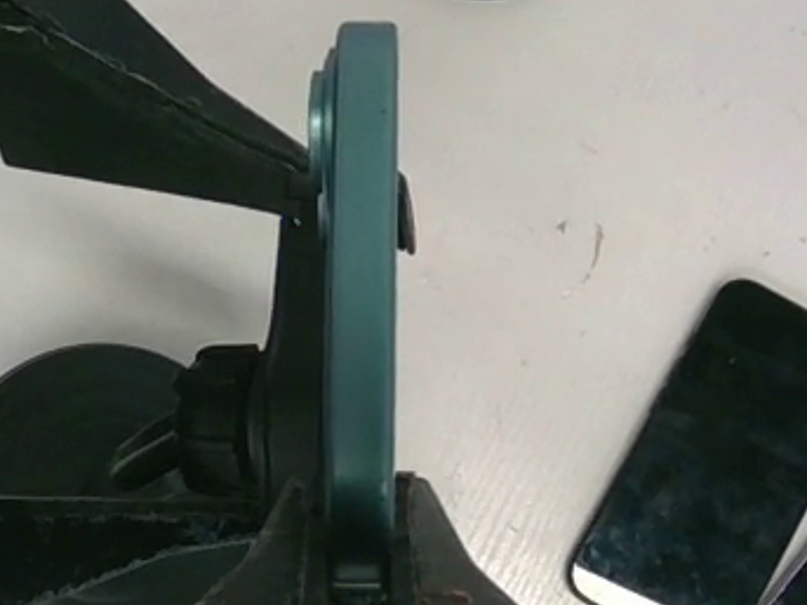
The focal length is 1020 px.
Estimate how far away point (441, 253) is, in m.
0.43
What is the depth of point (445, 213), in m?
0.43
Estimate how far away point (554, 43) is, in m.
0.44
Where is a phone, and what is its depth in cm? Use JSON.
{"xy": [751, 415], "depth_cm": 40.7}
